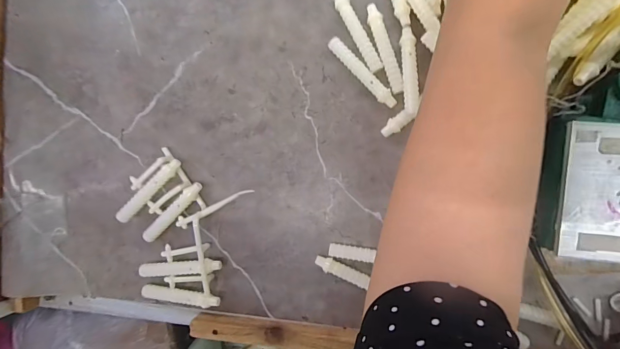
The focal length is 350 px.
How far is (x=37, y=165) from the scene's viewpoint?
16.21 inches

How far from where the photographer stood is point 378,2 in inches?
14.27

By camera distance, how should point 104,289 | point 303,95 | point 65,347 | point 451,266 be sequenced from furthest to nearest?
point 65,347, point 104,289, point 303,95, point 451,266

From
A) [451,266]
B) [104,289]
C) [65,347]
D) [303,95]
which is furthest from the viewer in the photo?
[65,347]

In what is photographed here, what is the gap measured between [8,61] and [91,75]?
3.23 inches

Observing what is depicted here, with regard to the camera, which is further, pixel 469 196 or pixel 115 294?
pixel 115 294

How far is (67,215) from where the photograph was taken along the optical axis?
0.411 meters

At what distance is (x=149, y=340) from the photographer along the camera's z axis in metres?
0.621

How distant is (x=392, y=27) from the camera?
36.1 centimetres

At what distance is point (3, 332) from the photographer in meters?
0.748

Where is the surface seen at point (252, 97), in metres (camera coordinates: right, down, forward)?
(-0.065, -0.087, 0.393)

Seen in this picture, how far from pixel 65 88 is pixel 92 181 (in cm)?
11.4

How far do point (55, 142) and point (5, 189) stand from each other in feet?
0.257

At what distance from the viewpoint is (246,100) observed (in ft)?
1.293

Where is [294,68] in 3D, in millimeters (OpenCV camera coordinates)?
(-18, -117, 385)

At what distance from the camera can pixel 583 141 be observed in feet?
0.999

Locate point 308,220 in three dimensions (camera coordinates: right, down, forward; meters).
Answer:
(-0.002, 0.051, 0.388)

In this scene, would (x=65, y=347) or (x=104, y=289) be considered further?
(x=65, y=347)

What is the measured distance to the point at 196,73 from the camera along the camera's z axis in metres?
0.402

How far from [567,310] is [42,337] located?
2.569 feet

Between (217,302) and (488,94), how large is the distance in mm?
331

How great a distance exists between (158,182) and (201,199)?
50 mm

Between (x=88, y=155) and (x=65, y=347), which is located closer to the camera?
(x=88, y=155)
